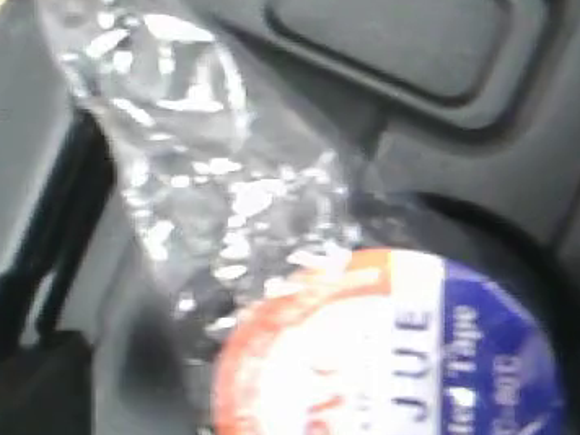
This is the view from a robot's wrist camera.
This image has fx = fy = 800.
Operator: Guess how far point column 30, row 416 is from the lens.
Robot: roughly 92 mm
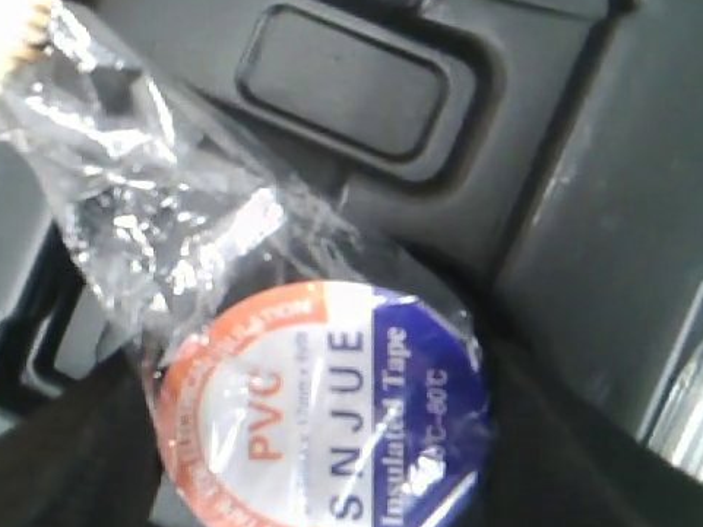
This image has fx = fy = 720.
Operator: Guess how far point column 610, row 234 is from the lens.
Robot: roughly 134 mm
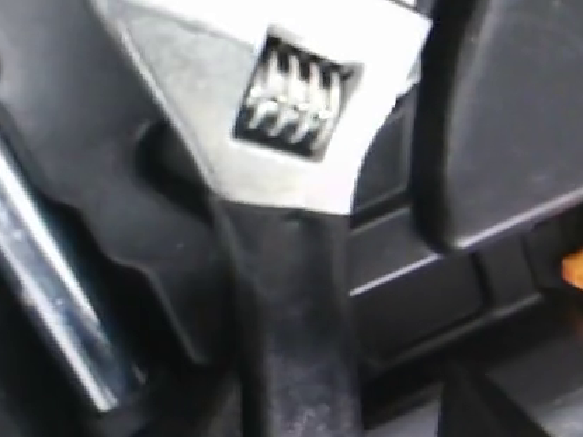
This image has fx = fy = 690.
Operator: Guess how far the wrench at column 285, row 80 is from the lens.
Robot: roughly 91 mm
